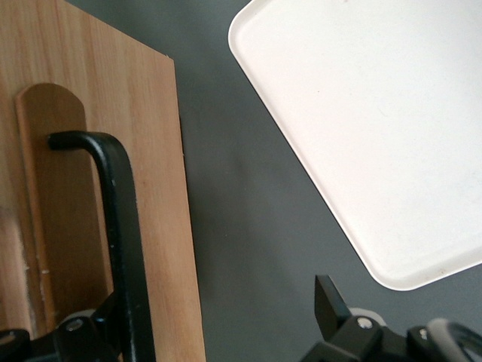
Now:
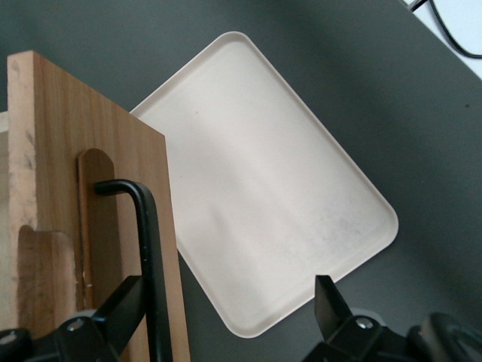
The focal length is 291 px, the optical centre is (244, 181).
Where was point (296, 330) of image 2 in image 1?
[462, 288]
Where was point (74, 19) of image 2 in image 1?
out of view
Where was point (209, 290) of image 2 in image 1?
[349, 232]
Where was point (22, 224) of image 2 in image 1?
out of view
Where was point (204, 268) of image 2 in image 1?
[345, 206]
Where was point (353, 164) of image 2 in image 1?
out of view
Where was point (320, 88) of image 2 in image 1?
out of view
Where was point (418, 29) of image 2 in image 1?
out of view
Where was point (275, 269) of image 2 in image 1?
[443, 215]
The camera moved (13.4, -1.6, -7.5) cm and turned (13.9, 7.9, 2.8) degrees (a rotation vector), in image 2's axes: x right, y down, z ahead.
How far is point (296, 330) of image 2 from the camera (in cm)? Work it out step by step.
In image 1: (462, 288)
Lens distortion: small
Without the rotation = (462, 288) rotated by (-13.9, -7.9, -2.8) degrees = (432, 352)
Parallax in x = 432 - 296 = 136 px
Pixels from centre = 432 - 244 = 188 px
Depth = (focal length * move right - pixels from centre * move ahead) / parallax = (291 * 13.4 - 188 * (-7.5)) / 136 = (3899.4 - (-1410)) / 136 = 5309.4 / 136 = 39.0 cm
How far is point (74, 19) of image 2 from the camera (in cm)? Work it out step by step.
In image 1: out of view, so can't triangulate
Depth by eye ≈ 51.7 cm
